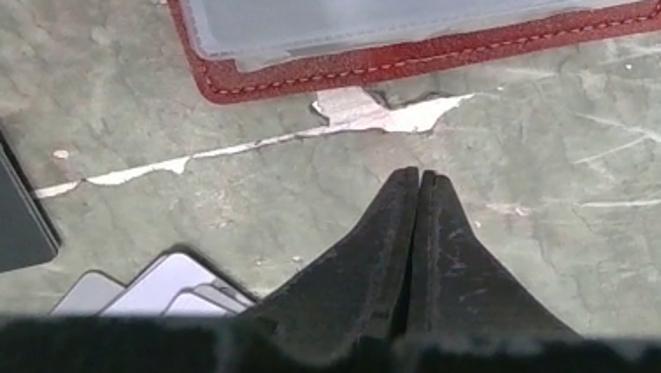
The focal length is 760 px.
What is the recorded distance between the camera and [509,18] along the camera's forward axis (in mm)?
146

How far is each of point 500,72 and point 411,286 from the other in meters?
0.09

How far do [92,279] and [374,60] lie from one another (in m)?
0.09

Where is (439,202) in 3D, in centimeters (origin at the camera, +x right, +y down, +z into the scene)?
(1.8, 0.2, 12.3)

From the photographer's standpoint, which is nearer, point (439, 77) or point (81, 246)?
point (439, 77)

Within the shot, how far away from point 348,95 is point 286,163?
2.3 centimetres

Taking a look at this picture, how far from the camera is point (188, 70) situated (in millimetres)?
169

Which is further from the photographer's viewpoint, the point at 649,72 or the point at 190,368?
the point at 649,72

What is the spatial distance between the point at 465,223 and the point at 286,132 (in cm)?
7.2

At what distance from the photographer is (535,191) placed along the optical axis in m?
0.18

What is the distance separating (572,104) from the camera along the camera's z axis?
167mm

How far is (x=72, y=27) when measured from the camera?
0.17m

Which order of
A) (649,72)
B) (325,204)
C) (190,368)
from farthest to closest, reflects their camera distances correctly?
(325,204), (649,72), (190,368)

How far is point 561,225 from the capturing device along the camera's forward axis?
18.5 centimetres

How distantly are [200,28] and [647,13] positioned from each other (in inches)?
3.65

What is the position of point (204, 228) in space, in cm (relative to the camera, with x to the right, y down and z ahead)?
(-2.9, 0.9, 19.2)

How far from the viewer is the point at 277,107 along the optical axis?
173mm

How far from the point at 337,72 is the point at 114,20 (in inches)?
1.86

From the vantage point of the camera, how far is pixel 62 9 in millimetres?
163

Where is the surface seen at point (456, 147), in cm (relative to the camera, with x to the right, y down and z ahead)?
(3.0, -0.9, 17.5)

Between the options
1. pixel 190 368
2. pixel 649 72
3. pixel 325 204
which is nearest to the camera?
pixel 190 368

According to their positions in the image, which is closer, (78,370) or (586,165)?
(78,370)

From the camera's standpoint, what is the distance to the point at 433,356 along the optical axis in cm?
3.4
